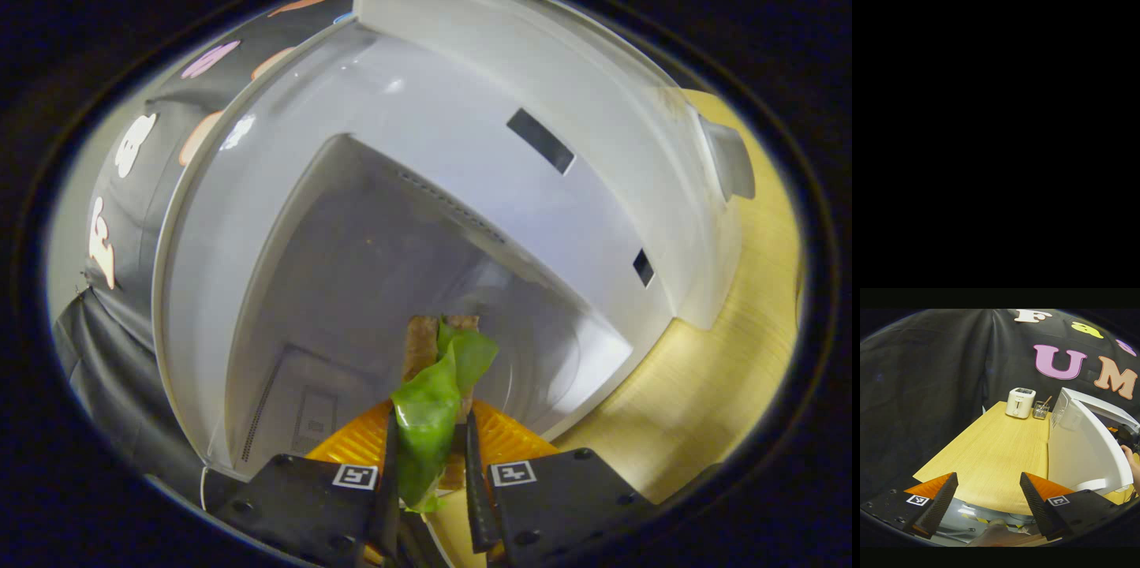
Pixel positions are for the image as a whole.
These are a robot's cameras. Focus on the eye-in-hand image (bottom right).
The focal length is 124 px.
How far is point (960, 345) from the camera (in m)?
0.434
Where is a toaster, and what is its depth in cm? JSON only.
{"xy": [1020, 402], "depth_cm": 56.2}
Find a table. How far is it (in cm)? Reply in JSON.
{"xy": [994, 459], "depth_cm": 38.7}
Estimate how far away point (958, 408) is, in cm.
64.1
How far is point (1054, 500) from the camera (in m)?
0.068
